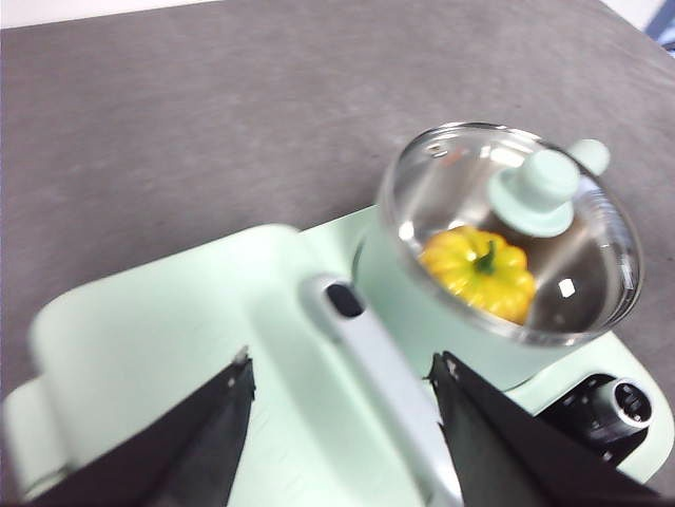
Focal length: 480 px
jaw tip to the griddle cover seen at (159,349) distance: 16.7 centimetres
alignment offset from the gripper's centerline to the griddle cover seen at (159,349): left: 10.0 centimetres / down: 6.6 centimetres
